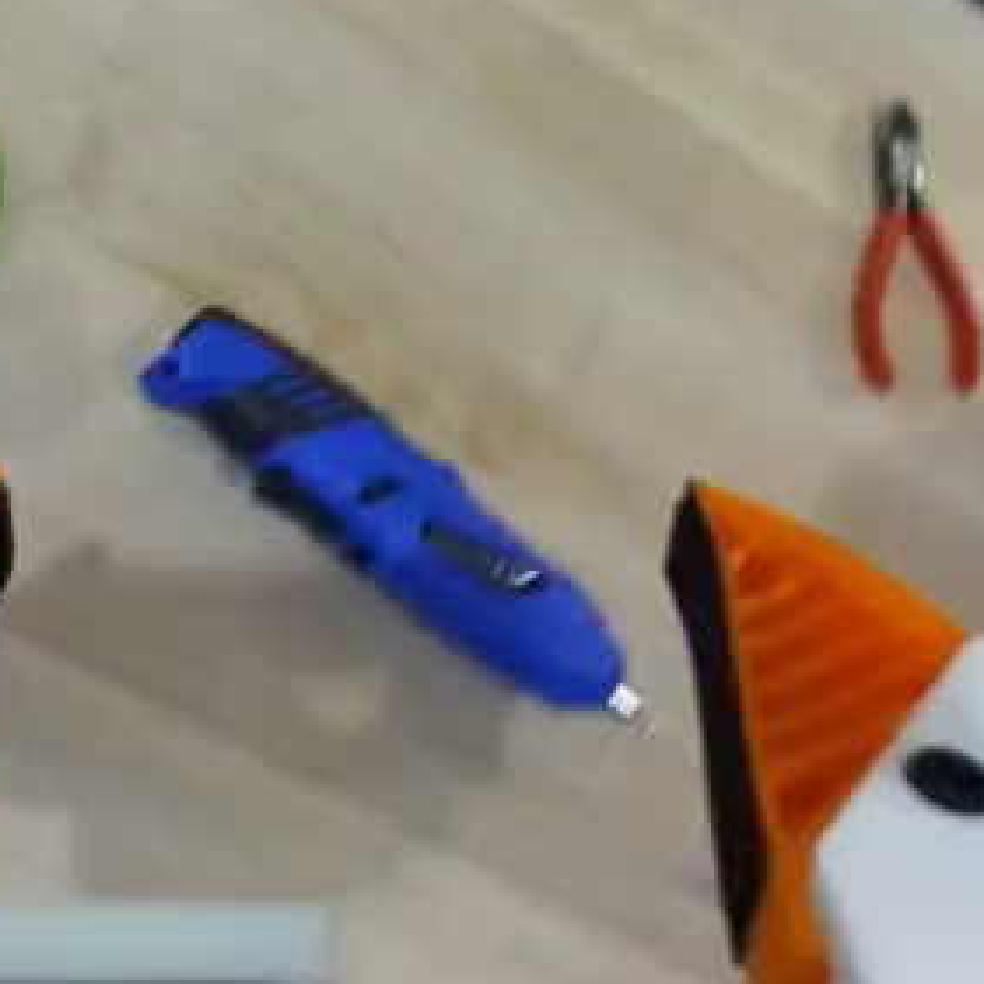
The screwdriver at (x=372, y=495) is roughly 4.9 cm across.
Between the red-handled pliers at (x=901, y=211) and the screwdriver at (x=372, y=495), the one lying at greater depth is the red-handled pliers.
